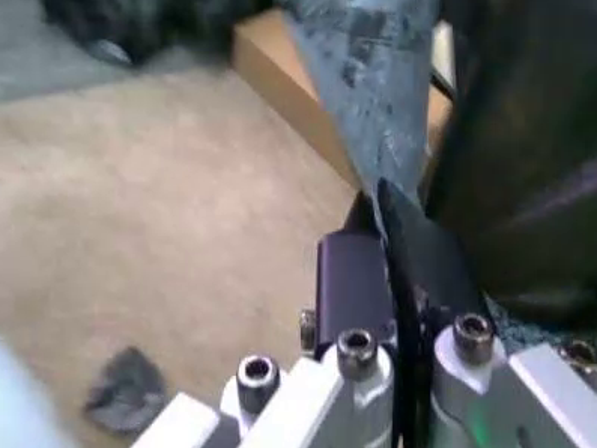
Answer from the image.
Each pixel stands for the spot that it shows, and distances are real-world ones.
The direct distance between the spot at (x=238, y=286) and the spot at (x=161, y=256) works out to 9 cm.
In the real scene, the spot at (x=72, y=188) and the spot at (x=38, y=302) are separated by 12 cm, point to point.
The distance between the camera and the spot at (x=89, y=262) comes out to 53 cm.
